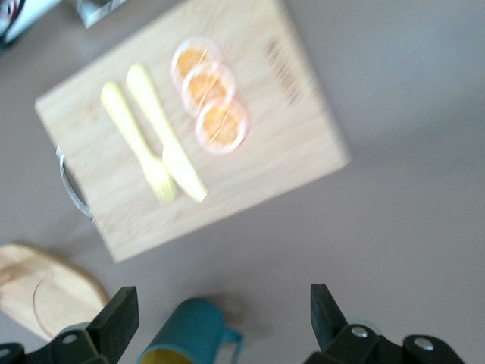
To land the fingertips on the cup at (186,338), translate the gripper 2 in to the left, 5 in down and 6 in forward.
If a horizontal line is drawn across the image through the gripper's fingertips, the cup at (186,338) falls below it.
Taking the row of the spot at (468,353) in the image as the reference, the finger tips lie above it.
